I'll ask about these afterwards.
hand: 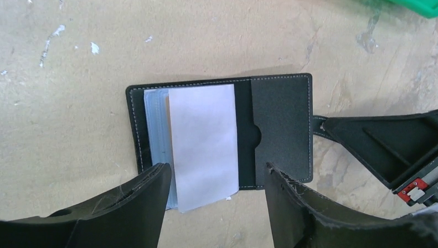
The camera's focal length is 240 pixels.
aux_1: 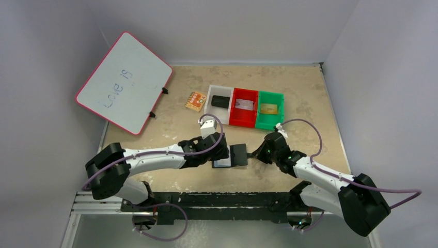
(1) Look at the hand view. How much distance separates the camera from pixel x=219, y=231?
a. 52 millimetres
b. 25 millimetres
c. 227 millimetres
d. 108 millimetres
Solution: c. 227 millimetres
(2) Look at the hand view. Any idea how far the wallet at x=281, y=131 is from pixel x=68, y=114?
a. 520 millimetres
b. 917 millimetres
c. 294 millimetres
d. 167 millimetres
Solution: d. 167 millimetres
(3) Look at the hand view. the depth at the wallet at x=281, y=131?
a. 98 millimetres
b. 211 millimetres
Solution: b. 211 millimetres
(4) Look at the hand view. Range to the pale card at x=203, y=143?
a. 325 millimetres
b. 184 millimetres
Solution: b. 184 millimetres
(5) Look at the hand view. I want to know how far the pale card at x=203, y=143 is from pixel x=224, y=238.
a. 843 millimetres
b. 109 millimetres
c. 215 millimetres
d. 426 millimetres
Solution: b. 109 millimetres
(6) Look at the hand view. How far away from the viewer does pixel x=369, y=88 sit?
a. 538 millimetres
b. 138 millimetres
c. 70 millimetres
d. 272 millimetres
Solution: d. 272 millimetres
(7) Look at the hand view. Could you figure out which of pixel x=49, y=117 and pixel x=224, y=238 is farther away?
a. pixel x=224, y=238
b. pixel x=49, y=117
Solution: a. pixel x=224, y=238
